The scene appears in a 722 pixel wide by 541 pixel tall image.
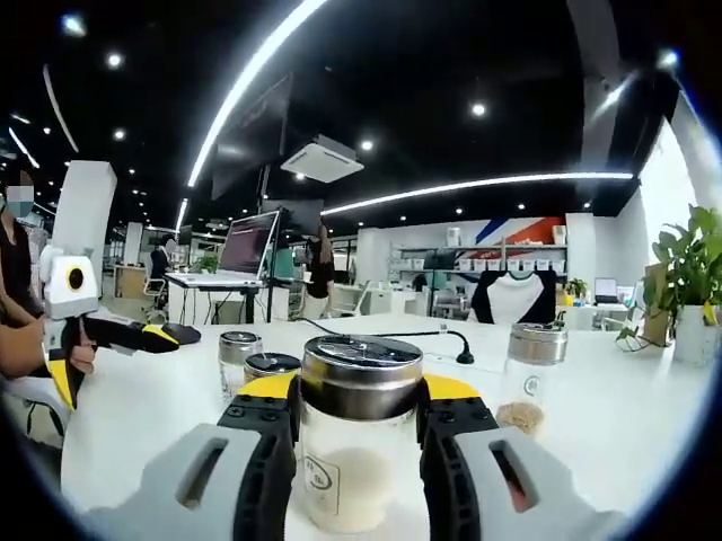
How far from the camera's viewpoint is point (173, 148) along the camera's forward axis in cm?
270.9

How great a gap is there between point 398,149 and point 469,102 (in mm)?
1440

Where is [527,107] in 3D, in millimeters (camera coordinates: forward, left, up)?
(1732, -1950, 1887)

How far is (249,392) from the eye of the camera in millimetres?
78

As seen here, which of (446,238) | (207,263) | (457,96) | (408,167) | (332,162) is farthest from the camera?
(446,238)

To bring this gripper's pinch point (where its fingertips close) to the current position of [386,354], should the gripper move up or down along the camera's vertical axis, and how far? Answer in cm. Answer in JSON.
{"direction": "up", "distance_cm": 1.8}

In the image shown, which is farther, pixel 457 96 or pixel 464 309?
pixel 464 309

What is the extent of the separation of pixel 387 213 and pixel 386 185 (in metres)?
1.143

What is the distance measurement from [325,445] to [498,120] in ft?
10.946

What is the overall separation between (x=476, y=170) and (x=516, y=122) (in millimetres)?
1410

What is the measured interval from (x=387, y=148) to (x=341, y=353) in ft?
12.252

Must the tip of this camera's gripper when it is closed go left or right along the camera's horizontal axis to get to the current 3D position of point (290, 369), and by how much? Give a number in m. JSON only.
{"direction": "left", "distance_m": 0.057}

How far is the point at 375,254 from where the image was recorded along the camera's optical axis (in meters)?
5.670

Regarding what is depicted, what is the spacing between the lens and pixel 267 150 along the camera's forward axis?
0.623 metres

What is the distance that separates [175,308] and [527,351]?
2.153 m

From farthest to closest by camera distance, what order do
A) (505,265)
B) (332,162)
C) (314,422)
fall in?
(505,265) > (332,162) > (314,422)

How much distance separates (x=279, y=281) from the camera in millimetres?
1890

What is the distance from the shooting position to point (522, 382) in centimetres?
13.7

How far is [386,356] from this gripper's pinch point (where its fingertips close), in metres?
0.035

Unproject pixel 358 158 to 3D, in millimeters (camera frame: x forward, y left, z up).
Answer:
(3613, 12, 1843)

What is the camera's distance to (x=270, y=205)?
2.048m

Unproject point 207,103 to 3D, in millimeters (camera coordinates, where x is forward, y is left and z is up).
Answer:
(1968, 1909, 2106)

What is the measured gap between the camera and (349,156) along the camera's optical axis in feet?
9.846

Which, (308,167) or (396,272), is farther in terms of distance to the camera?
(396,272)

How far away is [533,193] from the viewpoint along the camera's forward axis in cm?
365.6

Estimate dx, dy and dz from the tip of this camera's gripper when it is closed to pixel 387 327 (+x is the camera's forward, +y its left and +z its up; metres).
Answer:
(0.662, -0.086, -0.139)

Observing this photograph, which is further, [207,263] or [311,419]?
[207,263]
